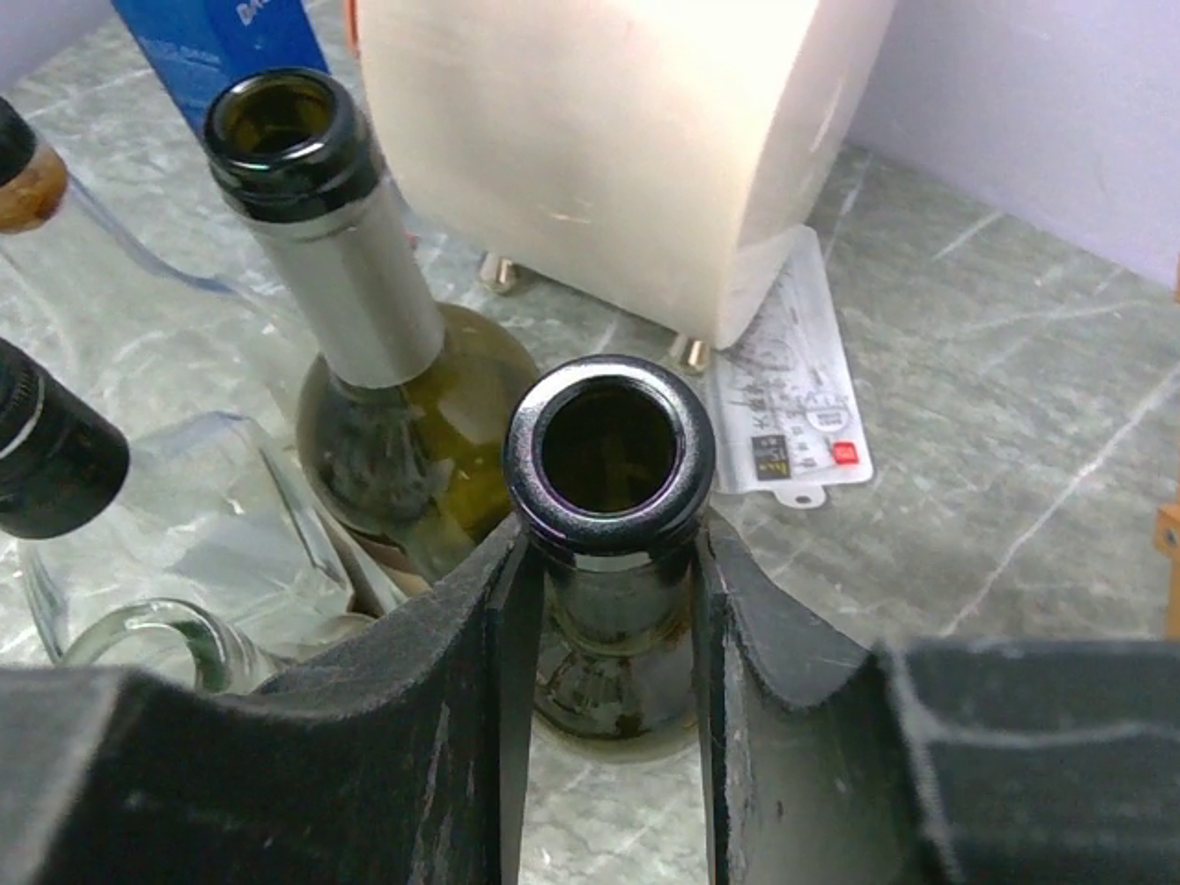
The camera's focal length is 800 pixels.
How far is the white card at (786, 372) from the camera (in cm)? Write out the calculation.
Actual span ≈ 8.1 cm
Endpoints: (709, 391), (845, 358)
Apparent span = √((845 − 709)² + (391 − 358)²) = 140 px
Depth = focal length × actual span / apparent span = 800 × 8.1 / 140 = 46.3 cm
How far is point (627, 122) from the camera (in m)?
0.28
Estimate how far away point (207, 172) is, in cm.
52.0
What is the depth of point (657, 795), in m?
0.36
